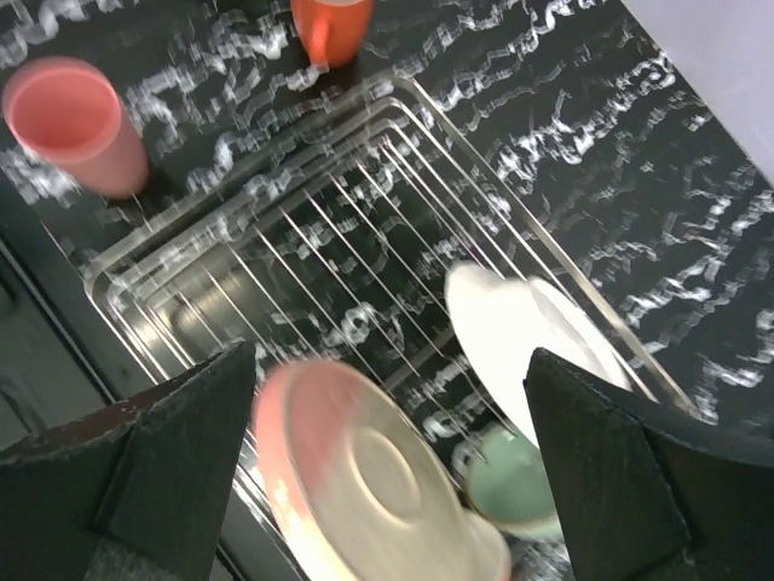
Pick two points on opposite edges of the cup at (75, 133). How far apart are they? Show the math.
True size ≈ 7.6 cm
Opposite edges: (55, 165), (109, 83)
Size in pixels = sqrt((109 - 55)^2 + (165 - 83)^2) = 98 px
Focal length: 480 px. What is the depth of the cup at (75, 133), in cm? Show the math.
Distance = focal length * true size / size in pixels = 480 * 7.6 / 98 = 37.2 cm
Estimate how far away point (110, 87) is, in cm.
36.6
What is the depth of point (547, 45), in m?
0.569
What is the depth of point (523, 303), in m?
0.345
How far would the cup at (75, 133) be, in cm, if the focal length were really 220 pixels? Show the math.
Distance = focal length * true size / size in pixels = 220 * 7.6 / 98 = 17.1 cm
